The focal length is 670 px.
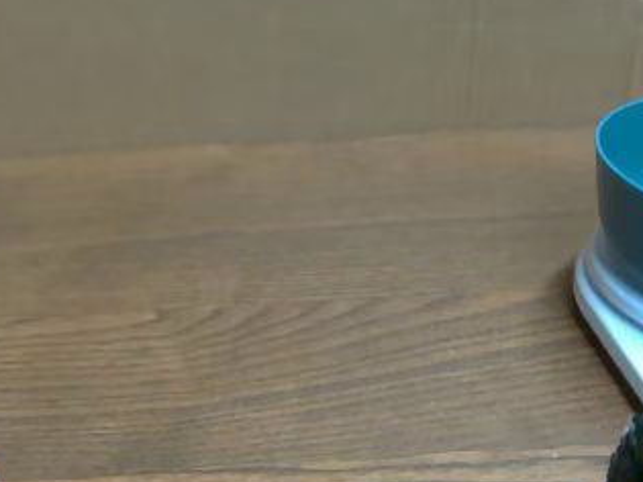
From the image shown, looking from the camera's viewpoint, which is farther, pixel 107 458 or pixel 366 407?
pixel 366 407

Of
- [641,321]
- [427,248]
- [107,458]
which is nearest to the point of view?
[107,458]

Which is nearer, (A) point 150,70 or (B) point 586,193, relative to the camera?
(B) point 586,193

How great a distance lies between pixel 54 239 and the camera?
478mm

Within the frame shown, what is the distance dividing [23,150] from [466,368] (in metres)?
0.466

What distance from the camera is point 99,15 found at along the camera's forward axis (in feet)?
1.815

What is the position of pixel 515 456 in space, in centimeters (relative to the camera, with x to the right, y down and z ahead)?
(8.7, 9.7, 30.2)

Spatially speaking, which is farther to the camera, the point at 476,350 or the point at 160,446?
the point at 476,350

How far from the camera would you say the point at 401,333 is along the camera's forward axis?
37.5cm

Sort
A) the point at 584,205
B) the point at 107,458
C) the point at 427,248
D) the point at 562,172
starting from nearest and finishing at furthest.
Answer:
1. the point at 107,458
2. the point at 427,248
3. the point at 584,205
4. the point at 562,172

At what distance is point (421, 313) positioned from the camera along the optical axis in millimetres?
391

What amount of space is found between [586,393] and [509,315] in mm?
67

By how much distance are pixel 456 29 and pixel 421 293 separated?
0.279m

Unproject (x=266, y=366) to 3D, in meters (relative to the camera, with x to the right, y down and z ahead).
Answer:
(-0.030, 0.067, 0.357)

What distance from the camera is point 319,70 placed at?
589 millimetres

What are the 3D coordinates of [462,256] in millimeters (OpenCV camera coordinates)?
(92, 10, 440)

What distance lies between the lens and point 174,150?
1.994 feet

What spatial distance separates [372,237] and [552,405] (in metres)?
0.178

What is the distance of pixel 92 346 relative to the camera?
375mm

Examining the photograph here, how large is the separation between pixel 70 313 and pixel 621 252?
31.2cm

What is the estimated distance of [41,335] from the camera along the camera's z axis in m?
0.384

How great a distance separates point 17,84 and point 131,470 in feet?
1.356

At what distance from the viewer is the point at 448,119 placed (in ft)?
2.029
